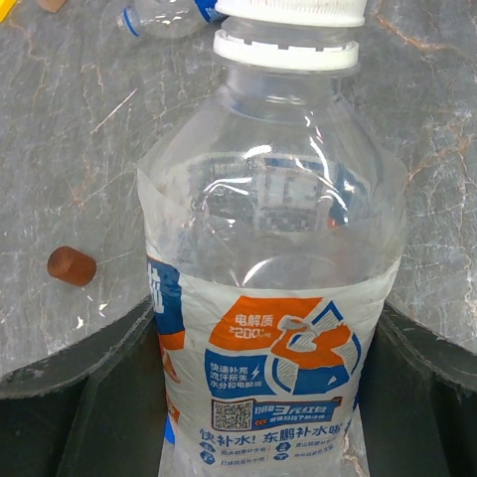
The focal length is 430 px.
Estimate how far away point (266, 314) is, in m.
0.089
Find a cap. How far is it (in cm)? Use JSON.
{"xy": [71, 265], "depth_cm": 36.5}
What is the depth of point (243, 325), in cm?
9.1
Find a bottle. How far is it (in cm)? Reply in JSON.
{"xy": [269, 181], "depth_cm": 8.5}
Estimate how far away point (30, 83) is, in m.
0.534
